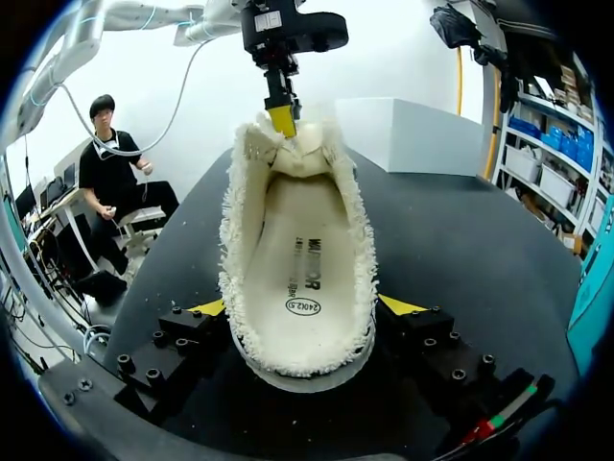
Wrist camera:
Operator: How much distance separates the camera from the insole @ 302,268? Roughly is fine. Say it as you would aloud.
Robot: Eleven centimetres.
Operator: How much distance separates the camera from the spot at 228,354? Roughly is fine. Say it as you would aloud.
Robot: Nine centimetres.
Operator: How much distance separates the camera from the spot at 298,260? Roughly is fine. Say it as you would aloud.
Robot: Twelve centimetres.
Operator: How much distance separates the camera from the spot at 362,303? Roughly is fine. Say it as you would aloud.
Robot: Eight centimetres.
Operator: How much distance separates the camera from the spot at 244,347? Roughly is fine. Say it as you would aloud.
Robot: Seven centimetres.
